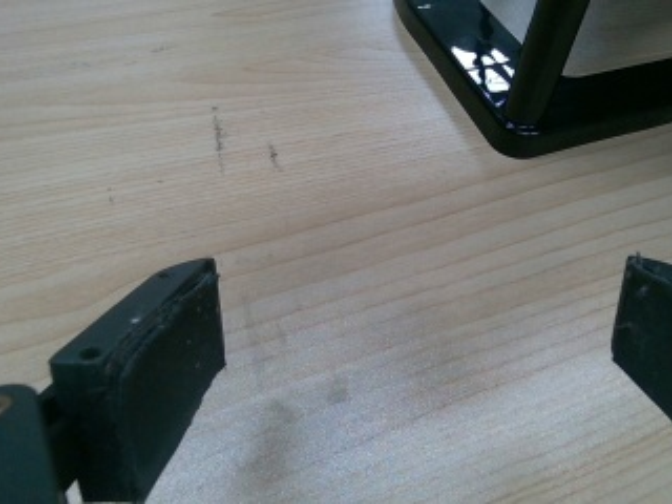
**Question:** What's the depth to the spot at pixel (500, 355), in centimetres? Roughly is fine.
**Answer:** It's about 14cm away.

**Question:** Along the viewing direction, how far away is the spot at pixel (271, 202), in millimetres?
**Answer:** 177mm from the camera.

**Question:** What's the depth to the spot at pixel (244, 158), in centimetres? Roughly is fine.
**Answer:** It's 19cm away.

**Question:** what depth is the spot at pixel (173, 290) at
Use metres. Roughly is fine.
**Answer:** Its depth is about 0.08m.

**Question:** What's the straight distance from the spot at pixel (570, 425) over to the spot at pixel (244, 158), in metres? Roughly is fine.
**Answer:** Somewhere around 0.15m.

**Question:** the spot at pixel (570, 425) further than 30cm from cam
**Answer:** No.

